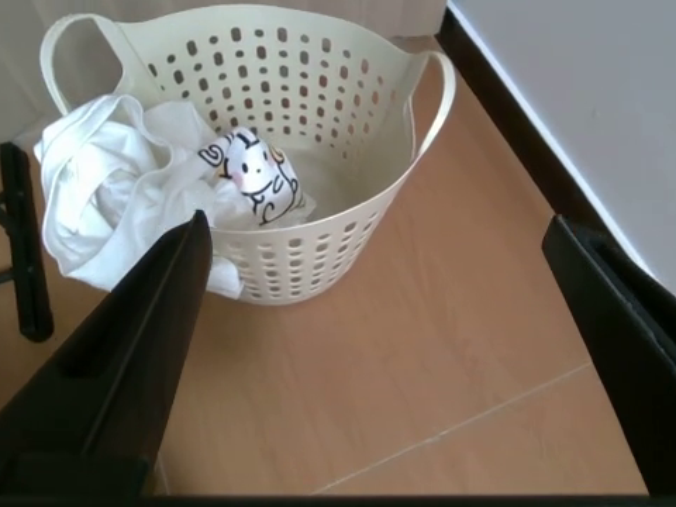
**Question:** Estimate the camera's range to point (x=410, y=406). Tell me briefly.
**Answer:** The camera is separated from point (x=410, y=406) by 73.7 centimetres.

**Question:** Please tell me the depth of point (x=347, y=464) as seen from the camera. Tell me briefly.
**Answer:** Point (x=347, y=464) appears at a camera distance of 69.3 centimetres.

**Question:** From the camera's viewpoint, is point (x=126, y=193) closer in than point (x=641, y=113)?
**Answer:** Yes

